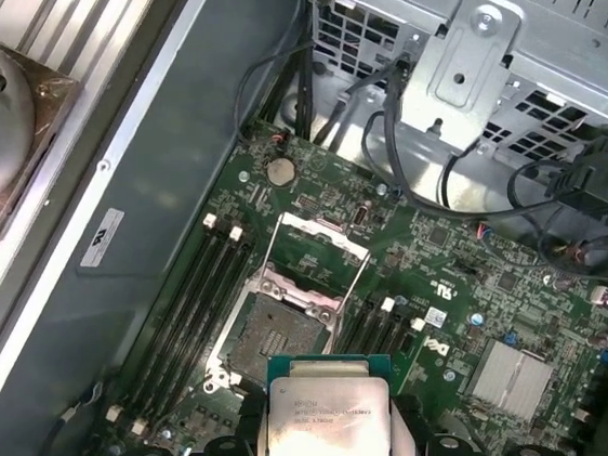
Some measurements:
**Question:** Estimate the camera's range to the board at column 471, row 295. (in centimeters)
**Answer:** The camera is 30.4 cm from the board at column 471, row 295.

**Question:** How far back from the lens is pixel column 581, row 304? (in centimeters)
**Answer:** I'd estimate 30.1 cm.

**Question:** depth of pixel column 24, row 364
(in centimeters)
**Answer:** About 18.7 cm from the camera.

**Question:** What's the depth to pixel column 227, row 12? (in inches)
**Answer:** Pixel column 227, row 12 sits about 8.2 in away.

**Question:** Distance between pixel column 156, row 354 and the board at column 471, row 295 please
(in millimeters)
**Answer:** Roughly 229 mm in a straight line.

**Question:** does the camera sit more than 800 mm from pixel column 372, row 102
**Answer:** No

